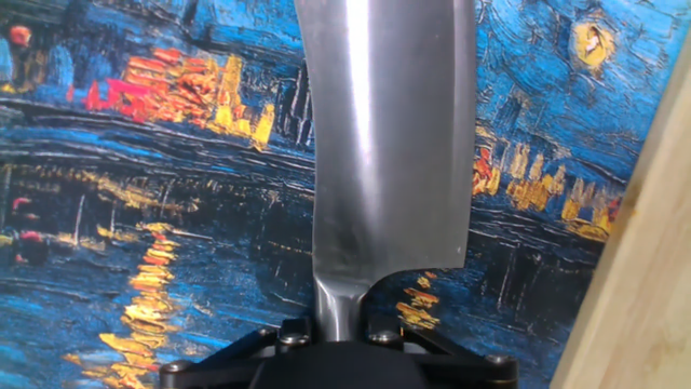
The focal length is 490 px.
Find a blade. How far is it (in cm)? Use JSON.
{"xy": [390, 48], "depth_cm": 20.7}
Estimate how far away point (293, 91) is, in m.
0.23
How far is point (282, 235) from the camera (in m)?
0.25
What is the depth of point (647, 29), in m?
0.25
